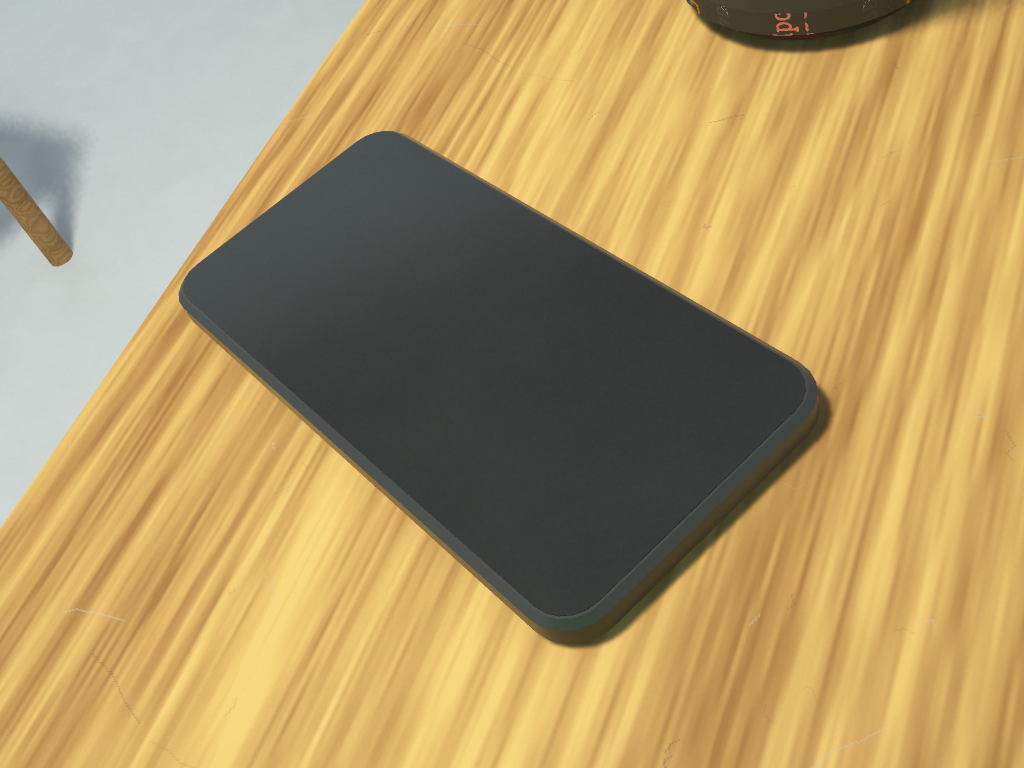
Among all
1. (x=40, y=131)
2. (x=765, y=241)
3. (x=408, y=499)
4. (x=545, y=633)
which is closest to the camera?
(x=545, y=633)

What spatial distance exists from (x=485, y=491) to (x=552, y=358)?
0.109 ft

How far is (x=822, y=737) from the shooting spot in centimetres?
19.5

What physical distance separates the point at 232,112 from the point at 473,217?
129.2cm

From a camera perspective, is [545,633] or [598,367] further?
[598,367]

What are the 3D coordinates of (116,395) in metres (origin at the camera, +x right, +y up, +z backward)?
(-0.094, -0.003, -0.291)

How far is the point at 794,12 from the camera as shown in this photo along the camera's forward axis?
292 mm

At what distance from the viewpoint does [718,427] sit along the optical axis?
0.749 feet

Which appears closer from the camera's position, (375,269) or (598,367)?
(598,367)

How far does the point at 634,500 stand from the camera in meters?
0.223

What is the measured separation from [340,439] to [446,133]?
104mm

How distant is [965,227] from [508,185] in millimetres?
107

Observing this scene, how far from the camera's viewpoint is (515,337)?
257mm

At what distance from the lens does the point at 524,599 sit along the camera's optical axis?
0.217m

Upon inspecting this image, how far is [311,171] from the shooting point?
0.326 meters

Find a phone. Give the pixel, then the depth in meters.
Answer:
(502, 378), 0.250 meters

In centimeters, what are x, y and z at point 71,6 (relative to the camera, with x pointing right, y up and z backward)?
(-64.0, 54.8, -178.8)

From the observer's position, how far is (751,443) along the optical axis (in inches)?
8.82
